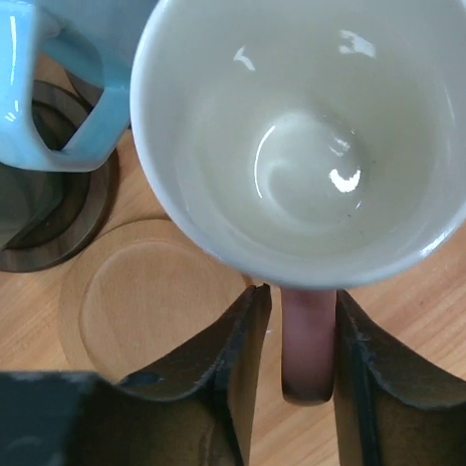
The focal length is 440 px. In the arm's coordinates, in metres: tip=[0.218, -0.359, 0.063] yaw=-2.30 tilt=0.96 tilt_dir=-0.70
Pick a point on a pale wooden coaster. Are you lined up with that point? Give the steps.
Pale wooden coaster: pixel (148, 291)
Going straight down, the gripper lands at: (295, 296)
Gap right in the picture ≈ -0.069 m
Gap up in the picture ≈ -0.003 m
Picture right, in the arm's axes = (cos(yaw), sin(yaw)) = (cos(-2.30), sin(-2.30)) = (-0.666, -0.746)
Picture up, in the arm's axes = (-sin(yaw), cos(yaw)) = (0.746, -0.666)
Move = gap right * picture right + gap up * picture up = -0.069 * (-0.666, -0.746) + (-0.003) * (0.746, -0.666) = (0.044, 0.053) m
Goal = tip + move = (0.218, -0.359) + (0.044, 0.053) = (0.262, -0.306) m
Distance to move = sqrt(0.044^2 + 0.053^2) = 0.069 m
Lined up (within 0.02 m)? 0.069 >= 0.02, so no
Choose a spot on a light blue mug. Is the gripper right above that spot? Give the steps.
Light blue mug: pixel (85, 30)
Going straight down, the gripper lands at: (295, 296)
Gap right in the picture ≈ -0.054 m
Gap up in the picture ≈ 0.070 m
Picture right, in the arm's axes = (cos(yaw), sin(yaw)) = (cos(-2.30), sin(-2.30)) = (-0.666, -0.746)
Picture up, in the arm's axes = (-sin(yaw), cos(yaw)) = (0.746, -0.666)
Move = gap right * picture right + gap up * picture up = -0.054 * (-0.666, -0.746) + 0.070 * (0.746, -0.666) = (0.088, -0.006) m
Goal = tip + move = (0.218, -0.359) + (0.088, -0.006) = (0.306, -0.365) m
Distance to move = sqrt(0.088^2 + (-0.006)^2) = 0.088 m
Lined up (within 0.02 m)? 0.088 >= 0.02, so no
